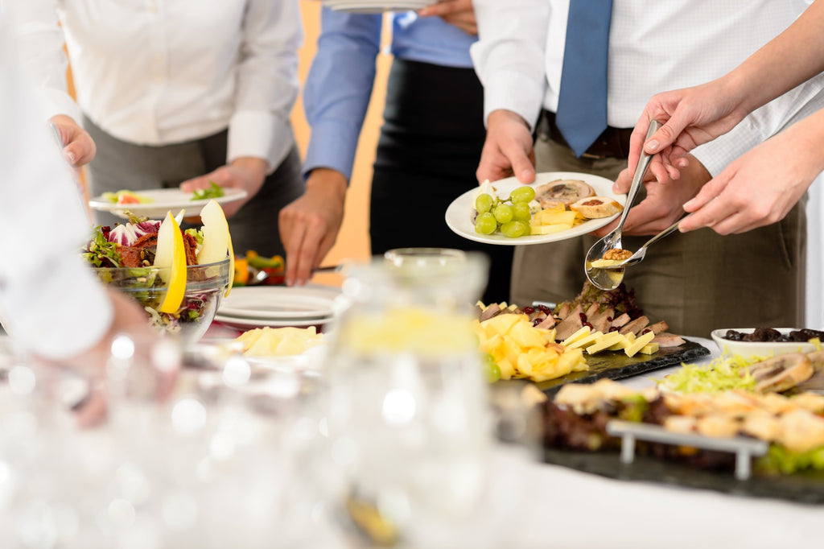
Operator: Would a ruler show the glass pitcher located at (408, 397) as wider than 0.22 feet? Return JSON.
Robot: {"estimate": true}
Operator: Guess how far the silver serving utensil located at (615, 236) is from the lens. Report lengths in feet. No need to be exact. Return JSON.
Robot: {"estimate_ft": 6}
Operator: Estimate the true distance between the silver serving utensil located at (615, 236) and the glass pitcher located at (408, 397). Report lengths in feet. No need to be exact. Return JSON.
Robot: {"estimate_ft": 3}
